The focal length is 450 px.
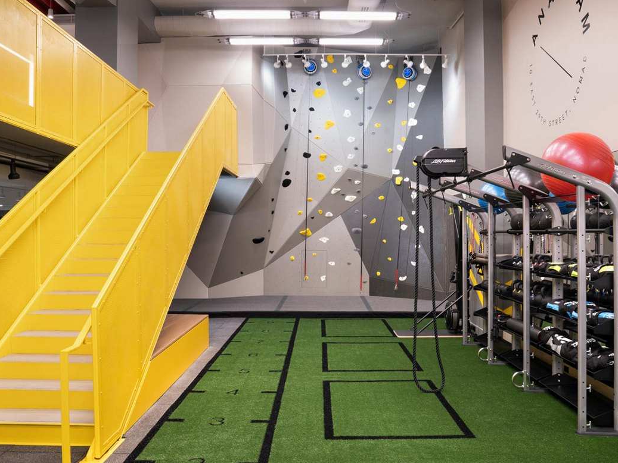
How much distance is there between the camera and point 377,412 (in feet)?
11.8

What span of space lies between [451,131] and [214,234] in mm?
5243

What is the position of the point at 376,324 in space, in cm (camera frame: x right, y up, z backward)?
(108, -149, -709)

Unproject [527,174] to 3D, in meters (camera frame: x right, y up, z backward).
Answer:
(1.89, 0.50, -3.82)

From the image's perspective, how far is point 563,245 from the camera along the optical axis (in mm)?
5249

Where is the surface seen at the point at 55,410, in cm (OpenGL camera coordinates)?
(-185, -131, -332)

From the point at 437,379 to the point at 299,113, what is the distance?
668cm

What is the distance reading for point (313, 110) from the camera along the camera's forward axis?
9.54 meters

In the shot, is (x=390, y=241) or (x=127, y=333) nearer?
(x=127, y=333)

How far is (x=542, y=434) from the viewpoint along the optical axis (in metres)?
3.12

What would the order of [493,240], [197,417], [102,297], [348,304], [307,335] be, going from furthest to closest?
[348,304] > [307,335] > [493,240] > [197,417] > [102,297]

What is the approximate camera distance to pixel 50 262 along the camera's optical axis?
453cm

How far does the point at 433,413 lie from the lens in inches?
139

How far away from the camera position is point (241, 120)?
891cm

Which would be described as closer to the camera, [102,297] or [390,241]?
[102,297]

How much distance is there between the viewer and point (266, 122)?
9.38m

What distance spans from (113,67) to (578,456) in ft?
25.5

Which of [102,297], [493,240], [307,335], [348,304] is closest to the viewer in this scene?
[102,297]

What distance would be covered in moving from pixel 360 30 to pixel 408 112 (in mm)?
2061

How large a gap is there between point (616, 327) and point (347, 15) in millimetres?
6044

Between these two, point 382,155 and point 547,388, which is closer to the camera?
point 547,388

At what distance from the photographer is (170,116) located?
29.9ft

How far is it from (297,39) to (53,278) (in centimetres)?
601
